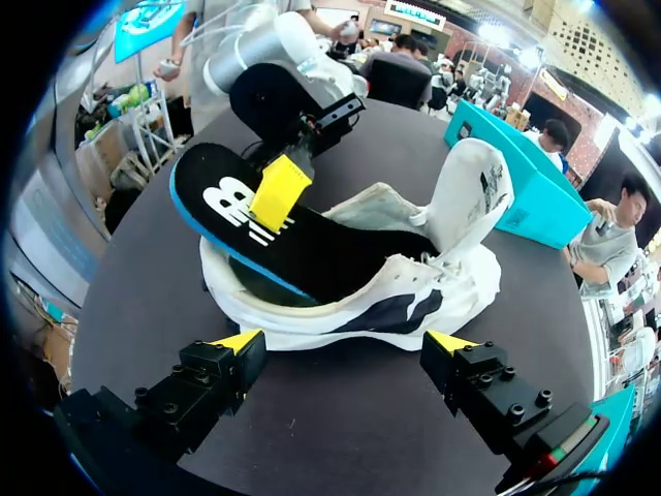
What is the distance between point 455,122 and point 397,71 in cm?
111.3

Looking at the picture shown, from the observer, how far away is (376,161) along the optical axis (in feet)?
1.22

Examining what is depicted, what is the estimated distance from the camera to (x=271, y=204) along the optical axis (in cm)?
11.3

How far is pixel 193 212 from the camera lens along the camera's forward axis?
7.6 cm

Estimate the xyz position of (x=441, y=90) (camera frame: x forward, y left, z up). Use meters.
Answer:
(1.765, -1.094, 1.857)

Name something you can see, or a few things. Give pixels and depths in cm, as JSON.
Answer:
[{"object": "shoe", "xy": [413, 295], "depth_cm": 13.9}]

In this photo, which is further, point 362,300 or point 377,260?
point 377,260

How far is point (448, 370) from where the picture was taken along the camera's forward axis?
0.08 metres

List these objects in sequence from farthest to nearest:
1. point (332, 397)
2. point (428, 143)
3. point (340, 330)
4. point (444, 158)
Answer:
point (428, 143)
point (444, 158)
point (332, 397)
point (340, 330)

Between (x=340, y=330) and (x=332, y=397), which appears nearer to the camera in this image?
(x=340, y=330)

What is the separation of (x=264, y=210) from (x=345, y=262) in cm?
7.1

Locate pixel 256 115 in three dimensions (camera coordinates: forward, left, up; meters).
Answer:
(0.153, 0.078, 0.123)

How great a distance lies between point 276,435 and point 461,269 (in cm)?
21.2

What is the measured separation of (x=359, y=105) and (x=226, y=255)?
13.9 centimetres

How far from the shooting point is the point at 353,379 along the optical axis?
0.564 feet

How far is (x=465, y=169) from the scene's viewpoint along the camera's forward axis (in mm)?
116

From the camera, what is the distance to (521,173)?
0.816 feet

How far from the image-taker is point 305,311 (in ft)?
0.40
